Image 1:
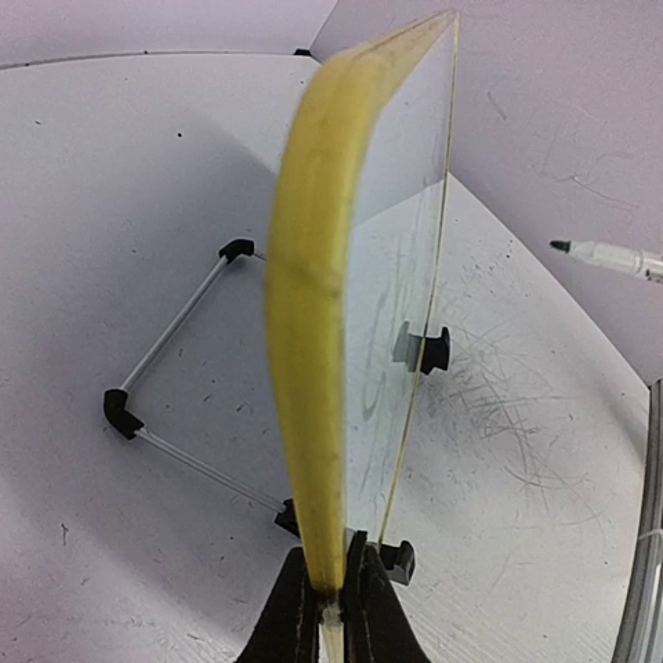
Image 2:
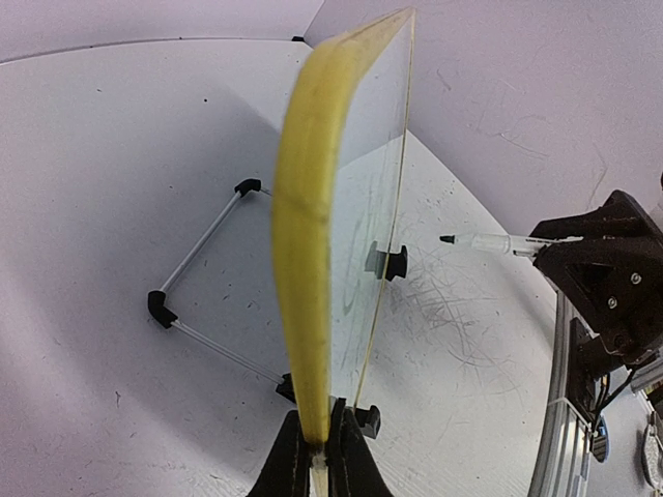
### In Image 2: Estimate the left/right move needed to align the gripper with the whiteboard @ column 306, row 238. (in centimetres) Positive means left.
0.2

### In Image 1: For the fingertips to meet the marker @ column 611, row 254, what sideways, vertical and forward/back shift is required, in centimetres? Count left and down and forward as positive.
(-9.6, -4.6, 7.9)

